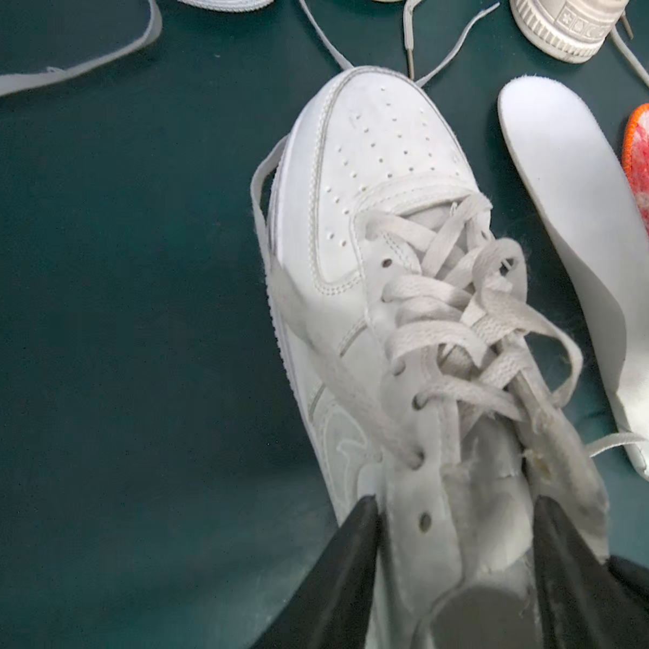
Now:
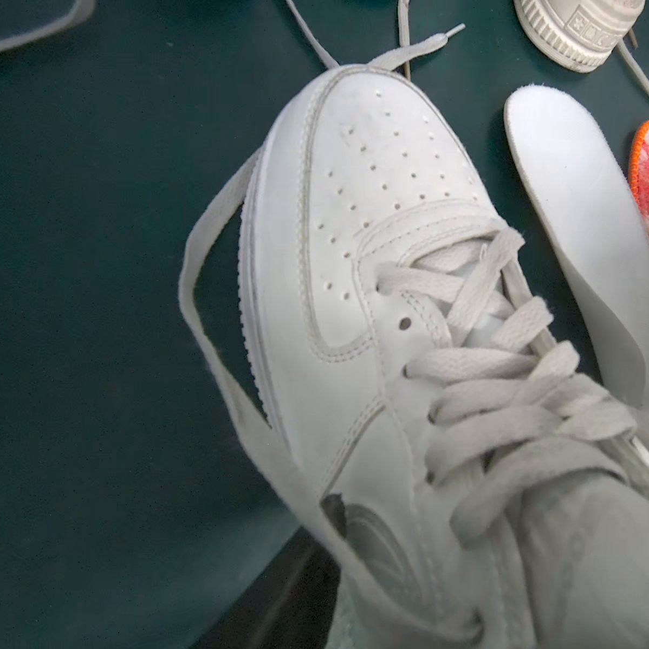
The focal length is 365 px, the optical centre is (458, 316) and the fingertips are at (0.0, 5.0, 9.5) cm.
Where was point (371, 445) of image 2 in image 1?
[354, 354]
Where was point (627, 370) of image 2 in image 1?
[612, 331]
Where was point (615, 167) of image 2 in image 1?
[606, 148]
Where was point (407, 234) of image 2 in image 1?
[395, 196]
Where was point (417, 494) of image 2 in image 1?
[384, 383]
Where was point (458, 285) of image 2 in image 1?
[431, 236]
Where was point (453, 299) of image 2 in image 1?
[426, 248]
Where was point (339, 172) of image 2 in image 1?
[346, 148]
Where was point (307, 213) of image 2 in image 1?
[319, 180]
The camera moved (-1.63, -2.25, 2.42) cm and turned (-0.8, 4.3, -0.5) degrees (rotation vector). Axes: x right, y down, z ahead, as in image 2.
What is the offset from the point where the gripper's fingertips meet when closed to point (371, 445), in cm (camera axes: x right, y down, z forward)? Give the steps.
In image 1: (354, 354)
Lens distortion: small
With the camera's turn undone = (354, 354) rotated by (0.8, -4.3, 0.5) degrees = (324, 349)
Disparity in y = 349 − 445 = -96 px
Pixels from centre = 349 − 316 = 33 px
Depth = (focal length × move down − pixels from centre × move ahead) / disparity = (365 × (-2.25) − 33 × 2.42) / (-96) = (-821.25 − 79.86) / (-96) = -901.11 / (-96) = 9.4 cm
Right of the camera ≈ -2.2 cm
Down from the camera ≈ 3.1 cm
Offset = (right, down, depth) − fingertips = (-2.2, 3.1, 9.4) − (0.0, 5.0, 9.5) = (-2.2, -1.9, -0.1) cm
Between the fingers? maybe
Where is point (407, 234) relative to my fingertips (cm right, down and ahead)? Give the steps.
In image 1: (395, 196)
Lens distortion: small, but non-square pixels can throw off triangulation
Depth ≈ 12.0 cm
Right of the camera ≈ -1.7 cm
Down from the camera ≈ -2.5 cm
Offset = (right, down, depth) − fingertips = (-1.7, -2.5, 12.0) − (0.0, 5.0, 9.5) = (-1.7, -7.5, 2.5) cm
Between the fingers? no
